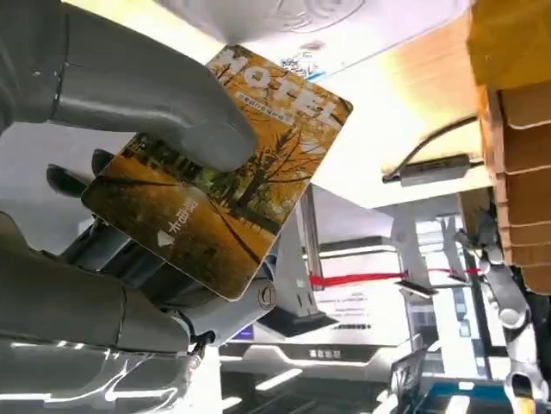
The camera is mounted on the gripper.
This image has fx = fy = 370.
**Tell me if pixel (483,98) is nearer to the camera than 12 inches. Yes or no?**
yes

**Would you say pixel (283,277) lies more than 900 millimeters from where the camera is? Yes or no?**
yes

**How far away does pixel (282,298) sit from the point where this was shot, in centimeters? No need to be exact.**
Close to 135 centimeters.

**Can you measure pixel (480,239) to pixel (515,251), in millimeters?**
That's roughly 1739 millimeters.

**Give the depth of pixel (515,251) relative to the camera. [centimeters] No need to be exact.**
It's 26 centimeters away.

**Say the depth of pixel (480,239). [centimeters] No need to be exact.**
The camera is 180 centimeters from pixel (480,239).

